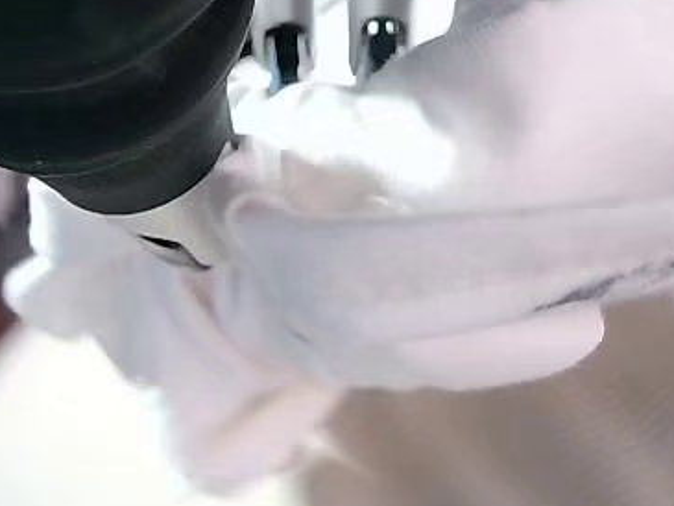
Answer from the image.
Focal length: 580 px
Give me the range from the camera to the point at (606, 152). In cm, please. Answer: 10 centimeters
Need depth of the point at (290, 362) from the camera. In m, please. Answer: 0.12 meters
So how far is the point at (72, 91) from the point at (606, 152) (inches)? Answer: 3 inches
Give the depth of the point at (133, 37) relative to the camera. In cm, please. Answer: 6 centimeters
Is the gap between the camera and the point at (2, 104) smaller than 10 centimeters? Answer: yes
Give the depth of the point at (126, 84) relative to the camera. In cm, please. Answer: 6 centimeters
